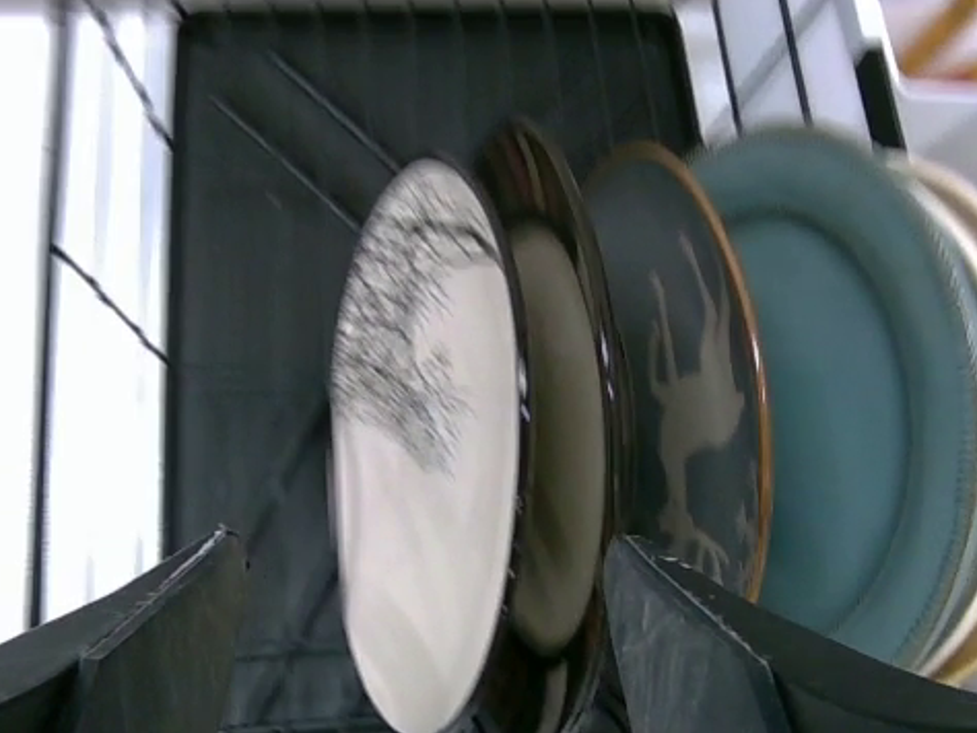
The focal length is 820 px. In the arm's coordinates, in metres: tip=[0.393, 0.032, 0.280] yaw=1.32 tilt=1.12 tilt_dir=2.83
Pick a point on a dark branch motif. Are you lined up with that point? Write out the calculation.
Dark branch motif: at (425, 233)
Where the gripper would land if lowered straight down: (378, 612)
Error right in the picture ≈ 0.014 m
Error up in the picture ≈ 0.137 m
Picture right, in the arm's axes = (cos(yaw), sin(yaw)) = (cos(1.32), sin(1.32)) = (0.248, 0.969)
Picture up, in the arm's axes = (-sin(yaw), cos(yaw)) = (-0.969, 0.248)
Move = error right × picture right + error up × picture up = 0.014 × (0.248, 0.969) + 0.137 × (-0.969, 0.248) = (-0.129, 0.048) m
Target = tip + move = (0.393, 0.032) + (-0.129, 0.048) = (0.264, 0.080) m
Distance to move = √((-0.129)² + 0.048²) = 0.138 m
Lined up (within 0.02 m)? 0.138 ≥ 0.02, so no
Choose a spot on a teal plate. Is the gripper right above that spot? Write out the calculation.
Teal plate: at (856, 287)
Where the gripper would land if lowered straight down: (378, 612)
Error right in the picture ≈ 0.143 m
Error up in the picture ≈ 0.091 m
Picture right, in the arm's axes = (cos(yaw), sin(yaw)) = (cos(1.32), sin(1.32)) = (0.248, 0.969)
Picture up, in the arm's axes = (-sin(yaw), cos(yaw)) = (-0.969, 0.248)
Move = error right × picture right + error up × picture up = 0.143 × (0.248, 0.969) + 0.091 × (-0.969, 0.248) = (-0.053, 0.161) m
Target = tip + move = (0.393, 0.032) + (-0.053, 0.161) = (0.340, 0.193) m
Distance to move = √((-0.053)² + 0.161²) = 0.169 m
Lined up (within 0.02 m)? 0.169 ≥ 0.02, so no
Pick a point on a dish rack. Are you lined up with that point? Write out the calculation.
Dish rack: at (743, 38)
Where the gripper would land if lowered straight down: (378, 612)
Error right in the picture ≈ 0.180 m
Error up in the picture ≈ 0.280 m
Picture right, in the arm's axes = (cos(yaw), sin(yaw)) = (cos(1.32), sin(1.32)) = (0.248, 0.969)
Picture up, in the arm's axes = (-sin(yaw), cos(yaw)) = (-0.969, 0.248)
Move = error right × picture right + error up × picture up = 0.180 × (0.248, 0.969) + 0.280 × (-0.969, 0.248) = (-0.227, 0.244) m
Target = tip + move = (0.393, 0.032) + (-0.227, 0.244) = (0.166, 0.276) m
Distance to move = √((-0.227)² + 0.244²) = 0.333 m
Lined up (within 0.02 m)? 0.333 ≥ 0.02, so no
